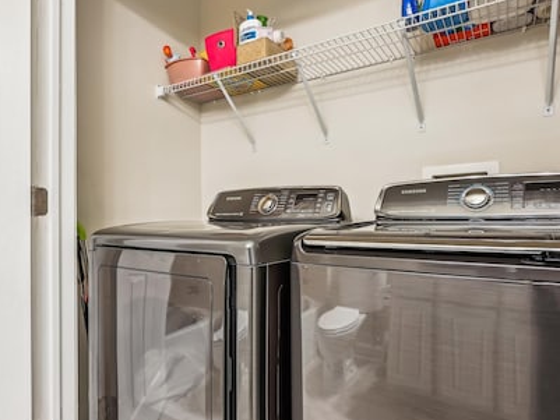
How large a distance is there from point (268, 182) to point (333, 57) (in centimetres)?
62

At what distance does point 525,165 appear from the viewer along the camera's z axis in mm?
1367

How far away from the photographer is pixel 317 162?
5.96 feet

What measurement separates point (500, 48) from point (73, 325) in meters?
1.80

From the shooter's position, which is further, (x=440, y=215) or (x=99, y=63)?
(x=99, y=63)

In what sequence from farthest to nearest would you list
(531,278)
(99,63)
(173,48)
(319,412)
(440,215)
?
1. (173,48)
2. (99,63)
3. (440,215)
4. (319,412)
5. (531,278)

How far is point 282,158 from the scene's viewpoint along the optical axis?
192cm

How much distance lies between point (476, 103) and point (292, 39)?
0.88m

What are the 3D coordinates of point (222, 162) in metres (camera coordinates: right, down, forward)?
(-0.30, -0.25, 2.12)

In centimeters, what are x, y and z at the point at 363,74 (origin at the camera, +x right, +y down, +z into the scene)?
(34, -56, 170)

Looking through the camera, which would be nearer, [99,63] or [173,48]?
[99,63]

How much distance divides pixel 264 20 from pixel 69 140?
0.95 m

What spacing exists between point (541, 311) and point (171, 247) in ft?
2.95

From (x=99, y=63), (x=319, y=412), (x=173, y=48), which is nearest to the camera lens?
(x=319, y=412)

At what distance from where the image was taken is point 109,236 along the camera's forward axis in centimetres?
131

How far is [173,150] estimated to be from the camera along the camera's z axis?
6.74 ft

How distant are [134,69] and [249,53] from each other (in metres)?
0.59

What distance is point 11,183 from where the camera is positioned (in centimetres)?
131

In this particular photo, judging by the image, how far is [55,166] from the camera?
1.42m

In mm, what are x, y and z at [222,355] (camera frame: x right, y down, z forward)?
(-151, 380, 1032)

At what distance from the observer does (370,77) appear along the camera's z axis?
5.54ft

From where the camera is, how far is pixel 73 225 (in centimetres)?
145
